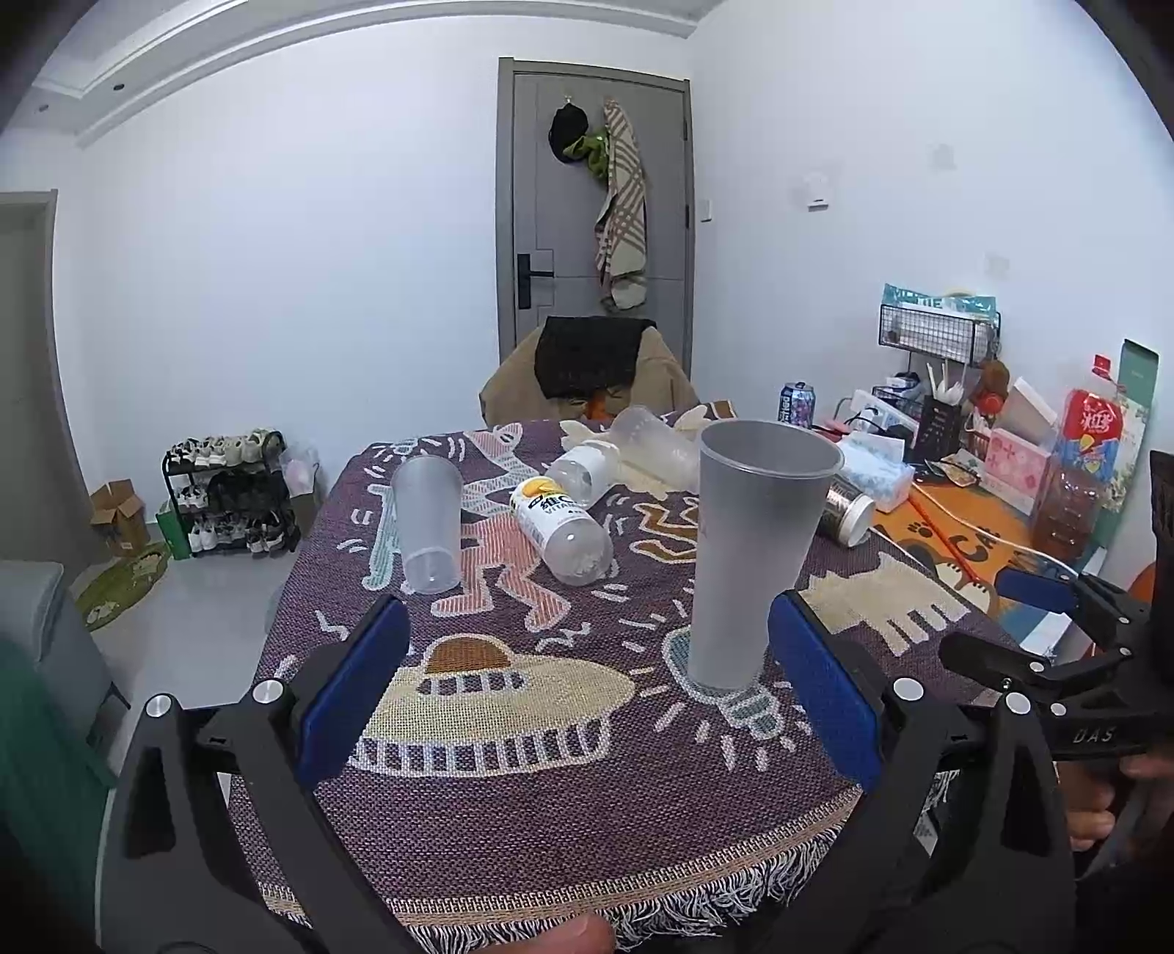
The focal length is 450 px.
- In the real world, how wide is the bottle (centimeters)?
- 6.0 cm
- Which is the closer of the two, the tall frosted grey cup or the bottle?
- the tall frosted grey cup
- Compute the depth of the patterned cloth in camera coordinates. Measure in centimeters.
- 22.1 cm
